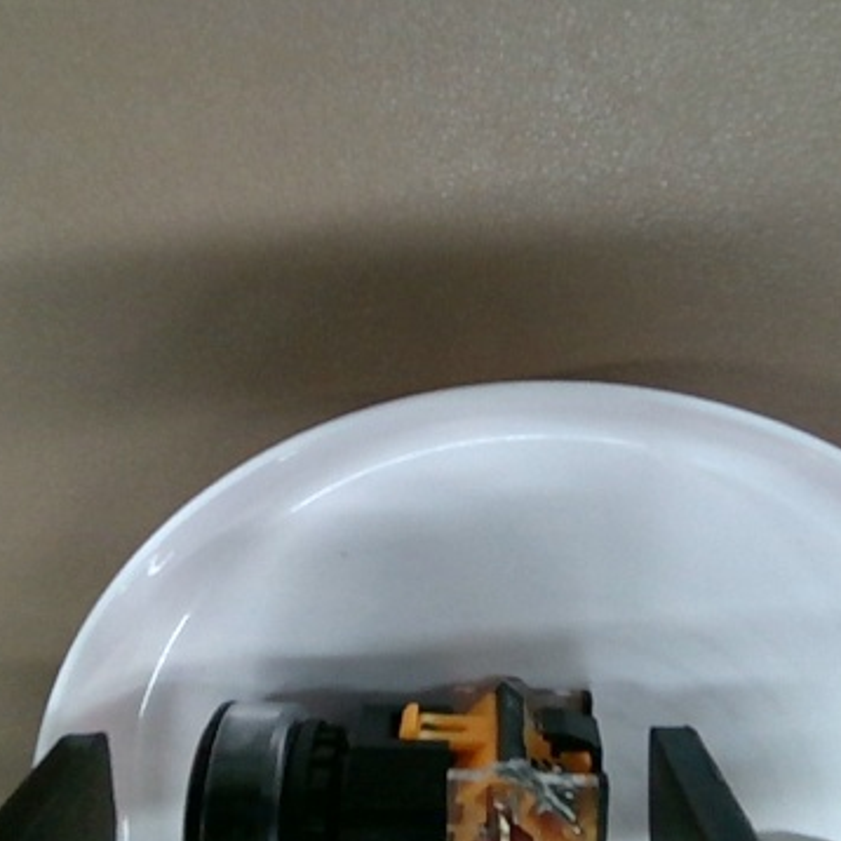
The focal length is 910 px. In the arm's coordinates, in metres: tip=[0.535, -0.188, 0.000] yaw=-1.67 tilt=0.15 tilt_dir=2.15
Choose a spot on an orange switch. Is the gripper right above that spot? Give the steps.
Orange switch: pixel (400, 828)
Going straight down, the gripper lands at: (380, 745)
Gap right in the image ≈ 0.007 m
Gap up in the image ≈ 0.000 m
Image right, in the arm's axes = (cos(yaw), sin(yaw)) = (cos(-1.67), sin(-1.67)) = (-0.099, -0.995)
Image up, in the arm's axes = (-sin(yaw), cos(yaw)) = (0.995, -0.099)
Move = gap right · image right + gap up · image up = 0.007 · (-0.099, -0.995) + 0.000 · (0.995, -0.099) = (-0.001, -0.007) m
Goal = tip + move = (0.535, -0.188) + (-0.001, -0.007) = (0.534, -0.195) m
Distance to move = √((-0.001)² + (-0.007)²) = 0.007 m
Lined up (within 0.02 m)? 0.007 < 0.02, so yes
